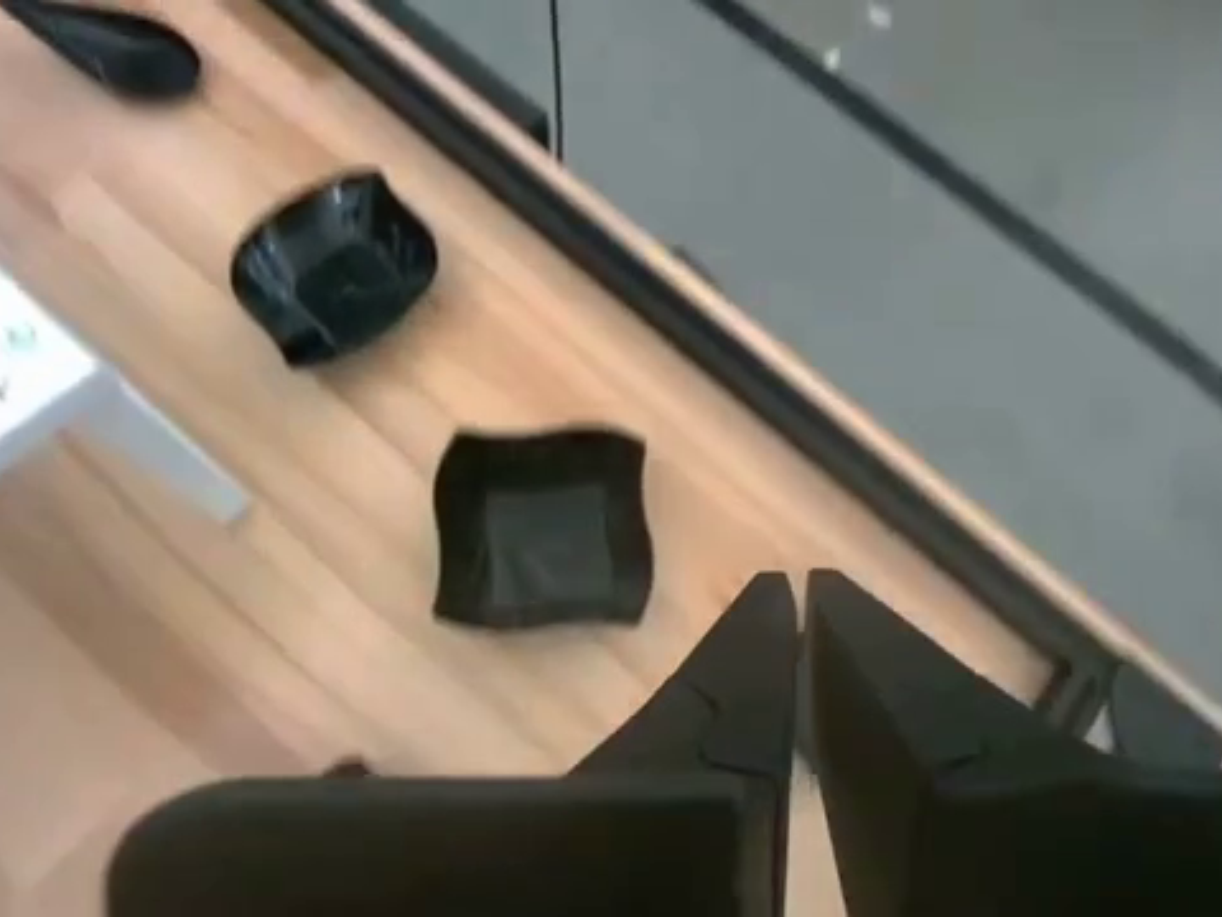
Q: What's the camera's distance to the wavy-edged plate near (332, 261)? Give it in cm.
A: 39.1 cm
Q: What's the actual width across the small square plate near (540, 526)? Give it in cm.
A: 9.1 cm
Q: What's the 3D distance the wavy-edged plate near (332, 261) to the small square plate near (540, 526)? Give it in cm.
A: 16.2 cm
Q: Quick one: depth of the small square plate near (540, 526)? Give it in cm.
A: 38.1 cm
